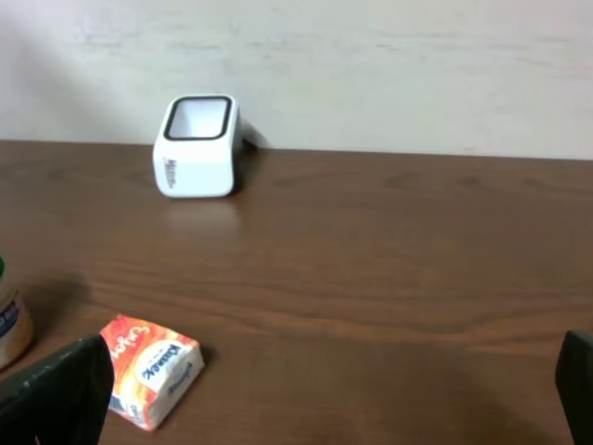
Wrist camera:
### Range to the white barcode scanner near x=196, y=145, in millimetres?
486 millimetres

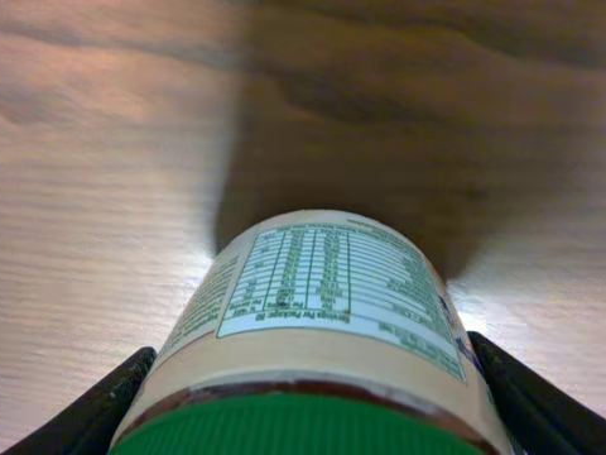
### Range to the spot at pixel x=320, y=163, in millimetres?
103 millimetres

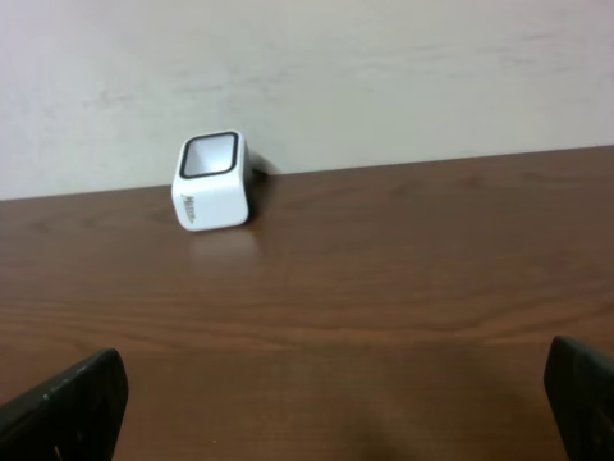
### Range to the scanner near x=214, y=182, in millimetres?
500 millimetres

